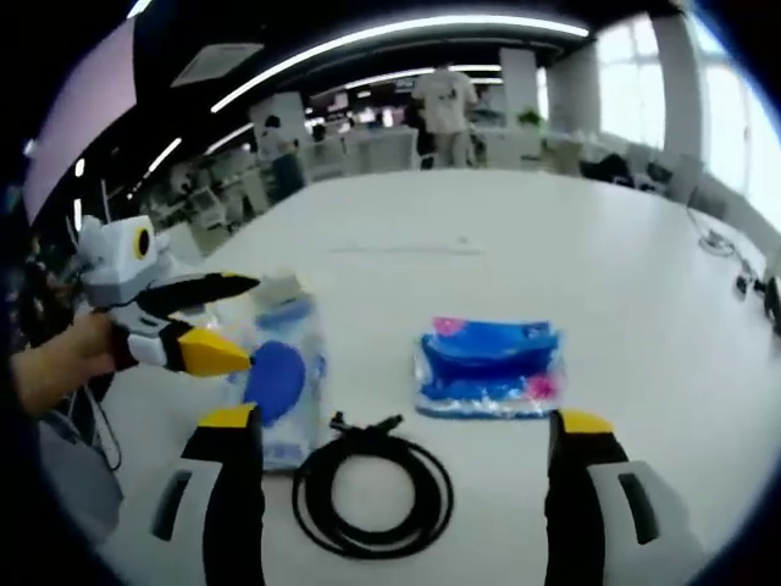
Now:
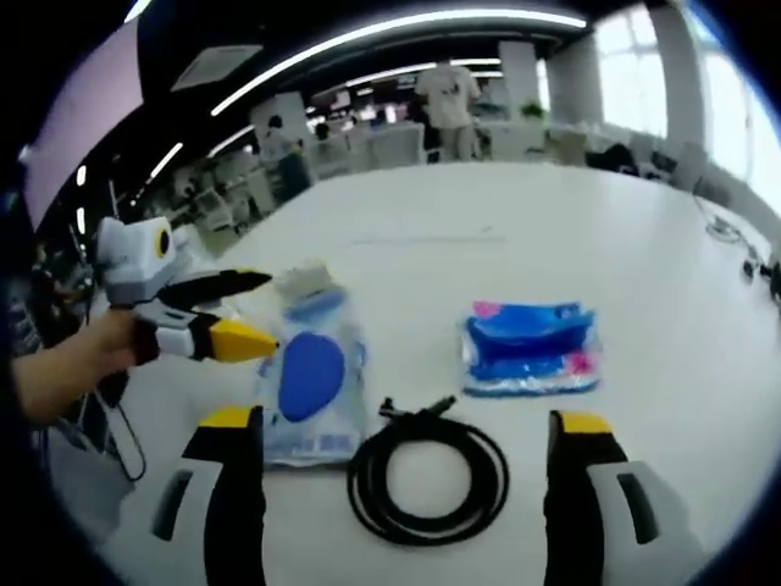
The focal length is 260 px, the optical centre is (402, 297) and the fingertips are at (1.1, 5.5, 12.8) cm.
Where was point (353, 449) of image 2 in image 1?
[302, 459]
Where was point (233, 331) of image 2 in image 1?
[203, 342]
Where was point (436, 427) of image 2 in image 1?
[381, 444]
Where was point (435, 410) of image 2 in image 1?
[382, 427]
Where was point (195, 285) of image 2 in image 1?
[178, 288]
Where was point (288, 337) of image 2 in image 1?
[257, 344]
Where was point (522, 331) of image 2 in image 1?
[483, 351]
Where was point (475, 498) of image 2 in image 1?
[417, 515]
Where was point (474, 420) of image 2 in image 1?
[421, 439]
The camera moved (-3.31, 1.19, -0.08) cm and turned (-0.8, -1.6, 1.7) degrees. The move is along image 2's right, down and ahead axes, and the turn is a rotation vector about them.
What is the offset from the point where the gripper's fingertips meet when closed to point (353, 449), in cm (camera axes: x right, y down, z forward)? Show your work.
Same point in image 1: (302, 459)
Lens distortion: too large to triangulate
Depth ~ 17.3 cm
Right of the camera ~ -3.8 cm
Down from the camera ~ 11.8 cm
Offset = (right, down, depth) - fingertips = (-3.8, 11.8, 17.3) - (1.1, 5.5, 12.8) = (-4.9, 6.3, 4.5) cm
Between the fingers? no
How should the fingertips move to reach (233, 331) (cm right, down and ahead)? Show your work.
Same point in image 1: (203, 342)
Lens distortion: too large to triangulate
Depth ~ 13.5 cm
Right of the camera ~ -10.4 cm
Down from the camera ~ 2.1 cm
Offset = (right, down, depth) - fingertips = (-10.4, 2.1, 13.5) - (1.1, 5.5, 12.8) = (-11.5, -3.4, 0.7) cm
Between the fingers? no
